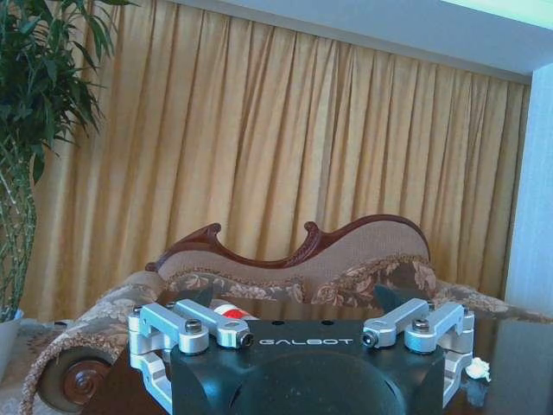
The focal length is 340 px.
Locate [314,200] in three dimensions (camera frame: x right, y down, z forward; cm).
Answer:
(27.5, -9.0, 252.3)

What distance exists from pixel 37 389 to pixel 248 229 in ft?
5.471

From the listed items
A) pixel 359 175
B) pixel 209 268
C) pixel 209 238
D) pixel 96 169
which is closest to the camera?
pixel 209 268

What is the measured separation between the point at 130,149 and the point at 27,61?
839mm

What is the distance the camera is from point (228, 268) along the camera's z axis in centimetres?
187.1

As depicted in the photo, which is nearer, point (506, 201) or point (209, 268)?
point (209, 268)

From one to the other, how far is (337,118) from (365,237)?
1044 millimetres

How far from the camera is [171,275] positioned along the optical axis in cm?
176.6

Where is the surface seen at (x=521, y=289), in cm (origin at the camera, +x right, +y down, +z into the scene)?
(166.4, 52.5, 230.8)

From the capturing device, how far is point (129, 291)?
143.4 cm

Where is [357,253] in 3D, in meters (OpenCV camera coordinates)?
(0.467, 0.243, 2.004)

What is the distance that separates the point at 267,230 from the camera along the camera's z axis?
2526mm

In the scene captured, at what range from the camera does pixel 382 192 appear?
2.708m

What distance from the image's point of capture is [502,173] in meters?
2.883

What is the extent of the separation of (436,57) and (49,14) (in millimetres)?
2579

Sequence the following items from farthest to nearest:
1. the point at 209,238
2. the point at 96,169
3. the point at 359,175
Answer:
the point at 359,175
the point at 96,169
the point at 209,238

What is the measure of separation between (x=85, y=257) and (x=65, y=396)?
1.471 meters

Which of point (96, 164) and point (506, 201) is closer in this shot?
point (96, 164)

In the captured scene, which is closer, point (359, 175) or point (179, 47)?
point (179, 47)

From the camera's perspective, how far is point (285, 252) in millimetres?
2483

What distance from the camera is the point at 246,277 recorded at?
6.055 ft

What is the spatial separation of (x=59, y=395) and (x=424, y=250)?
193.3 centimetres

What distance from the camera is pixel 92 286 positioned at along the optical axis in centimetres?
228.8
